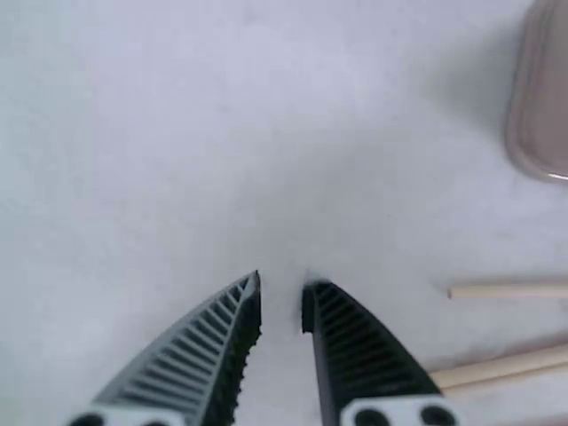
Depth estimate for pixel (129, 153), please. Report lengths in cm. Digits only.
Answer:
14.0
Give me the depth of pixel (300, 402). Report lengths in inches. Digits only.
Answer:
5.9
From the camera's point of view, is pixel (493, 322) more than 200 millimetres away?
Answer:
nope
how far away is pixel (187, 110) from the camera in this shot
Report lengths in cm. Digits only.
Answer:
13.9
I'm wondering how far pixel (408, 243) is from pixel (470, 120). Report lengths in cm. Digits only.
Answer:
4.8
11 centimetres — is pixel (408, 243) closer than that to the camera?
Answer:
nope
